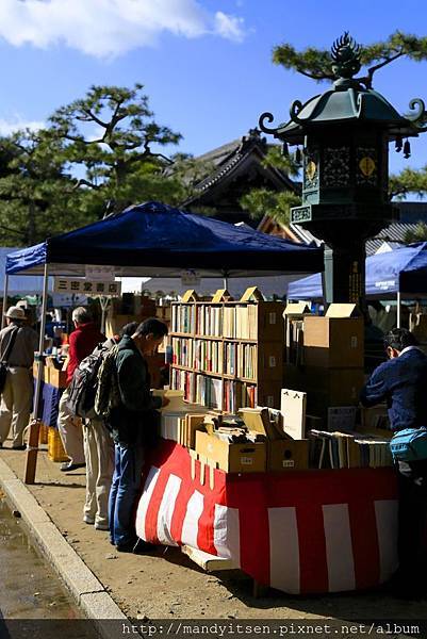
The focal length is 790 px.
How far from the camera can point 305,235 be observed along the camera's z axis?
26609mm

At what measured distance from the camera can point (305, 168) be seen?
356 inches

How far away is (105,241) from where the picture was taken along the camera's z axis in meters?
8.23

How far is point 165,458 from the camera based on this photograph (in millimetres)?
5773

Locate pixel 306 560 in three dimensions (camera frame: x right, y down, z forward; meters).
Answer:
(0.56, 1.46, 4.83)

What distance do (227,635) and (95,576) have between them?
129 centimetres

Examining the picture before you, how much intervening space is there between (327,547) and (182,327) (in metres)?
3.08

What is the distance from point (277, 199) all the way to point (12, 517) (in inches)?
580

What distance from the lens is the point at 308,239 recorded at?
2675 cm

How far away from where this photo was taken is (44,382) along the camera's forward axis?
33.2ft

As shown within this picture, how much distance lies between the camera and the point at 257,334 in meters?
5.98

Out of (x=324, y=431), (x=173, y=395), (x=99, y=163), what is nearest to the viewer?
(x=324, y=431)

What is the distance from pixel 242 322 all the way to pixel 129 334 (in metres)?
0.92

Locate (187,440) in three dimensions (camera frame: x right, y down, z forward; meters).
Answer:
(-0.17, 0.81, 5.36)

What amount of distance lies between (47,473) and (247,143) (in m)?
26.8

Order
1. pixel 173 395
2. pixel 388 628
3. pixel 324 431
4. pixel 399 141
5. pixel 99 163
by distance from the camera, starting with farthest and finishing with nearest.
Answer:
pixel 99 163 > pixel 399 141 > pixel 173 395 > pixel 324 431 > pixel 388 628

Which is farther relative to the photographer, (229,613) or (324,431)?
(324,431)

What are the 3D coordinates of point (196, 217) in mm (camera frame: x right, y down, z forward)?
(-204, -1219, 9531)

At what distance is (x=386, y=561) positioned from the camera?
5.03 meters

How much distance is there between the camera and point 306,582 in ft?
15.9

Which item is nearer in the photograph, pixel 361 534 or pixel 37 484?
pixel 361 534

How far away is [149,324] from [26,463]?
3.15 meters
